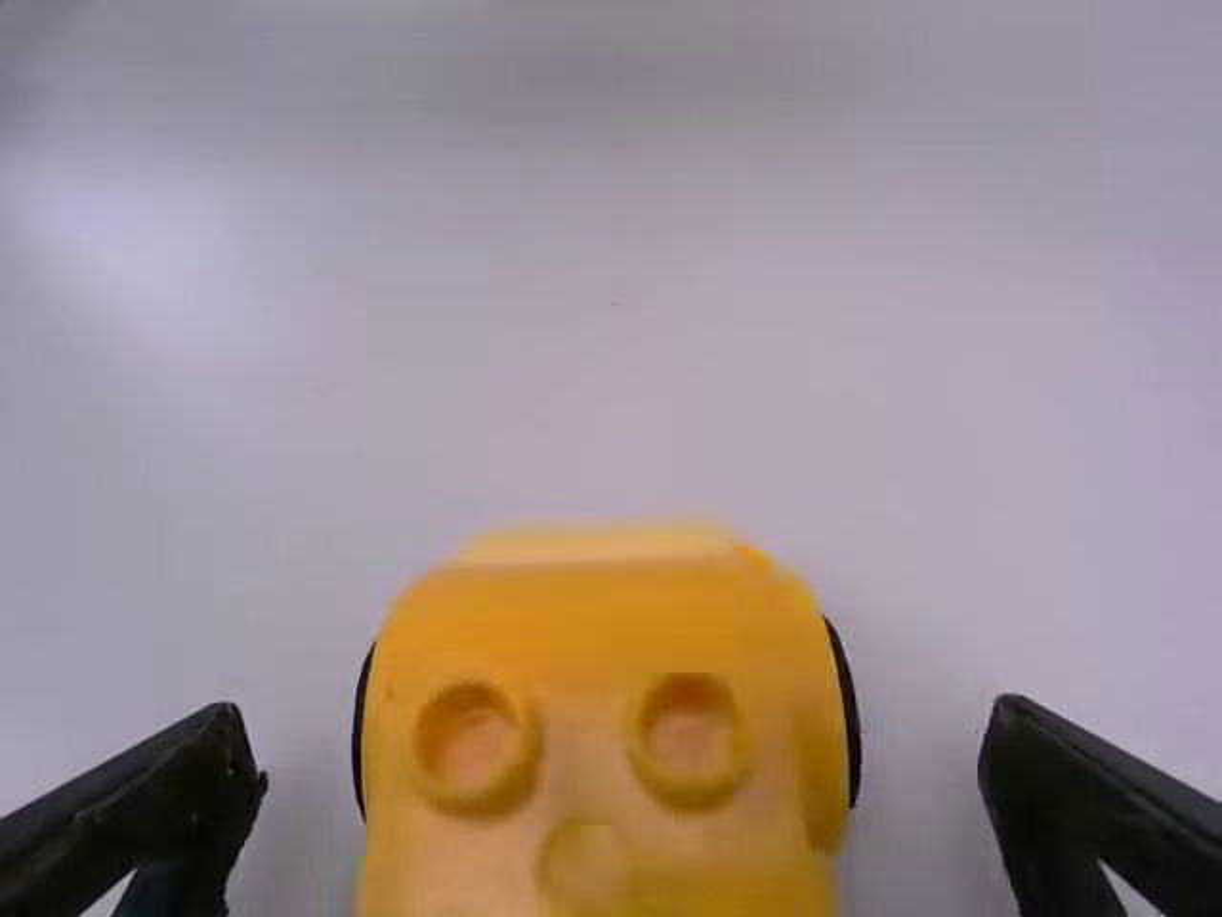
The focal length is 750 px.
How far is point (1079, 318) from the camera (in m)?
0.167
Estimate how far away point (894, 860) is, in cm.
10.4
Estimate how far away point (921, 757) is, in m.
0.112
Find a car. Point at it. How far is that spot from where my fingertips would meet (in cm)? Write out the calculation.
Where the fingertips would meet: at (618, 742), depth ≈ 9.5 cm
Car: at (602, 767), depth ≈ 7.5 cm
Forward = object depth - fingertip depth = 7.5 - 9.5 = -2.0 cm
Right of the fingertips ≈ -0.2 cm
Down from the fingertips ≈ -0.5 cm
Distance = √(forward² + right² + down²) = √((-2.0)² + (-0.2)² + (-0.5)²) = 2.1 cm
